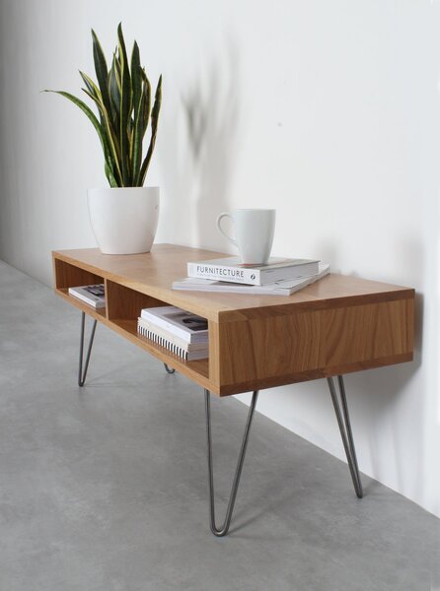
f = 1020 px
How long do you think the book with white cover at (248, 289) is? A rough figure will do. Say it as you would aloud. one foot
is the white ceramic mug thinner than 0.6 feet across yes
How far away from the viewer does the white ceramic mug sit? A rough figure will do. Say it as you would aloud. six feet
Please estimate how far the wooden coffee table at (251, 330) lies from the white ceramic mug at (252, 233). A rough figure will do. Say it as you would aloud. one foot
